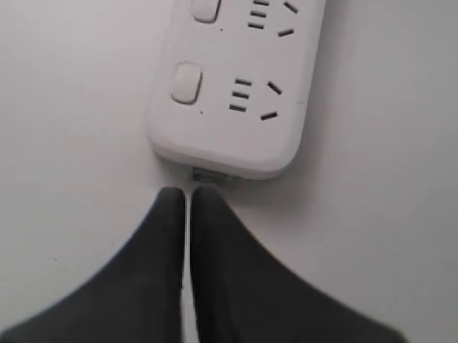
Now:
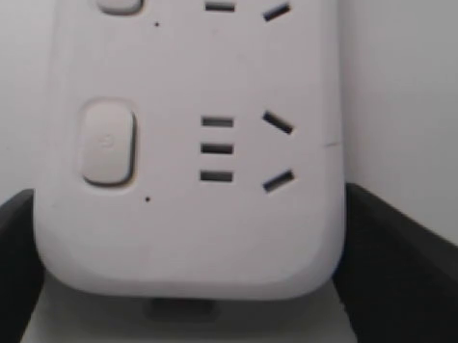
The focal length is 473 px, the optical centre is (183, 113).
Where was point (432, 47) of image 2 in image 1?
[386, 67]
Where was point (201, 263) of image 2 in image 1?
[225, 146]
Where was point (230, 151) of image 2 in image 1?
[247, 97]
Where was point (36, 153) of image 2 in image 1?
[145, 95]
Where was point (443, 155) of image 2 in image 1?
[380, 130]
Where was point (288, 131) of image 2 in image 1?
[279, 93]
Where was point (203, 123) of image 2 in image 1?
[236, 82]
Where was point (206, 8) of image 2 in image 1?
[248, 25]
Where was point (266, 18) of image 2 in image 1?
[279, 35]
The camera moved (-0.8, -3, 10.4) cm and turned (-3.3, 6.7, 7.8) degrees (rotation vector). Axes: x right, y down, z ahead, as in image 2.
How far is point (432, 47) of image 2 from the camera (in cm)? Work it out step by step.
In image 1: (386, 67)
Lens distortion: small
Without the rotation = (386, 67) rotated by (3.3, -6.7, -7.8) degrees = (315, 19)
Disparity in x = 315 - 432 = -117 px
Pixels from centre = 315 - 183 = 132 px
Depth = (focal length * move right - pixels from centre * move ahead) / disparity = (473 * (-0.8) - 132 * 10.4) / (-117) = (-378.4 - 1372.8) / (-117) = -1751.2 / (-117) = 15.0 cm
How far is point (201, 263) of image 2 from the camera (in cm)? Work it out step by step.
In image 1: (225, 146)
Lens distortion: small
Without the rotation = (225, 146) rotated by (3.3, -6.7, -7.8) degrees = (172, 116)
Disparity in y = 116 - 263 = -147 px
Pixels from centre = 116 - 113 = 3 px
Depth = (focal length * move down - pixels from centre * move ahead) / disparity = (473 * (-3) - 3 * 10.4) / (-147) = (-1419 - 31.2) / (-147) = -1450.2 / (-147) = 9.9 cm
